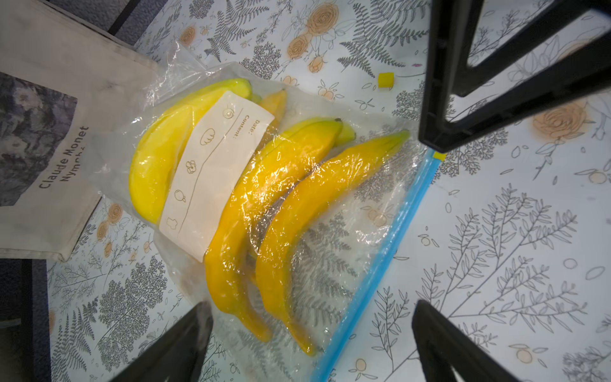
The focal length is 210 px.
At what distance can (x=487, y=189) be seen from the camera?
0.16 meters

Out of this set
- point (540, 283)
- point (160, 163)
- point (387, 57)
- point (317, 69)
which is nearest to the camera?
point (540, 283)

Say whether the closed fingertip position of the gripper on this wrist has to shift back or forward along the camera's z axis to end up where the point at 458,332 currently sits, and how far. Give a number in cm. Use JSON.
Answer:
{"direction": "back", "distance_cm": 2.1}

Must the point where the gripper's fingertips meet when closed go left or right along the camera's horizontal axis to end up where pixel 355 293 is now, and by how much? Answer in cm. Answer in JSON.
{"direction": "right", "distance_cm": 4.0}

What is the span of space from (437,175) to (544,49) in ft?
0.39

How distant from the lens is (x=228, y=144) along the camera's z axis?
0.563ft

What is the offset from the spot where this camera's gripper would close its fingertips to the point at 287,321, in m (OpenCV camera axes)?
(-0.018, 0.055, 0.087)

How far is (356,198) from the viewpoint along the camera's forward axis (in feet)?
0.66

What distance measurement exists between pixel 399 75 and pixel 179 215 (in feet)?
0.76

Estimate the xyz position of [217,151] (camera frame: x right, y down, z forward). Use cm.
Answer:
(-7.3, -2.9, 17.2)

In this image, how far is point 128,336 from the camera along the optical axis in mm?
281

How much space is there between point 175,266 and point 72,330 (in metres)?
0.24

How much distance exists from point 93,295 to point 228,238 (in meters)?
0.33

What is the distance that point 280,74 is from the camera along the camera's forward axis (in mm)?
266

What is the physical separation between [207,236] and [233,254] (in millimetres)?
25

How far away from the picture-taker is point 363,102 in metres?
0.22

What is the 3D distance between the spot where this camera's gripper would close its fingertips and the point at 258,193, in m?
0.09

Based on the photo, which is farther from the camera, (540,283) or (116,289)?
(116,289)

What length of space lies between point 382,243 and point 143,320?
1.028 feet

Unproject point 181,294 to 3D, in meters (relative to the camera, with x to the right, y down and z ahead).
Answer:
(-0.154, 0.120, 0.260)

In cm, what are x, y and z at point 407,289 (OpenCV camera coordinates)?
(7.8, 7.4, 17.0)

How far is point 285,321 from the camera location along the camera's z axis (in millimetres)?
183

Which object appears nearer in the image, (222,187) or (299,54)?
(222,187)

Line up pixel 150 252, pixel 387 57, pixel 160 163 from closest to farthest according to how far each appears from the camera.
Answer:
pixel 160 163 < pixel 387 57 < pixel 150 252

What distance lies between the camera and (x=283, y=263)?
0.17m

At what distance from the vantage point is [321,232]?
20.6cm
